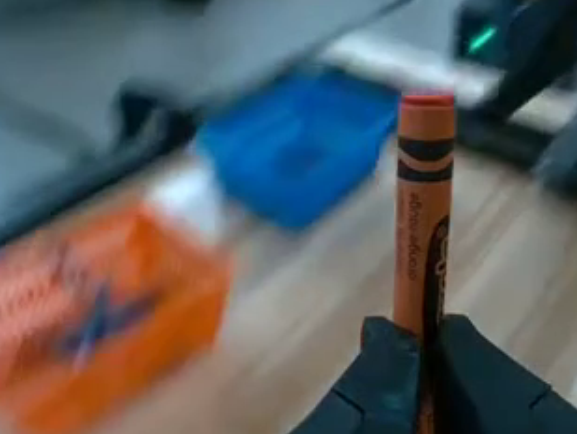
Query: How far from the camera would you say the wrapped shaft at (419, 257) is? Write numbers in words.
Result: Nine centimetres
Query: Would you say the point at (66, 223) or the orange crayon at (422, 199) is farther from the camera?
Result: The point at (66, 223)
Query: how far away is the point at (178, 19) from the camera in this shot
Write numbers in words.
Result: Three hundred forty-six centimetres
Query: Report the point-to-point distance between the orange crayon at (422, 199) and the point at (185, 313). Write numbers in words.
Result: Thirty centimetres
